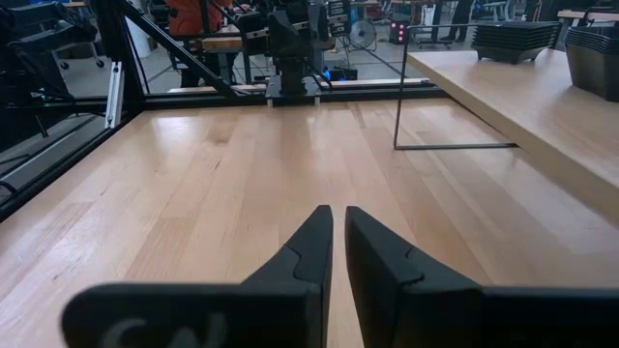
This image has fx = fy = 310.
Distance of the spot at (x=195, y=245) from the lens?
13.3 inches.
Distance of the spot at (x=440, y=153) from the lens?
20.0 inches.
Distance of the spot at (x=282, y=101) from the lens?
28.4 inches.
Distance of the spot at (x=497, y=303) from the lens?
1.4 inches.
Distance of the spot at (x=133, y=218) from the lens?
15.1 inches.
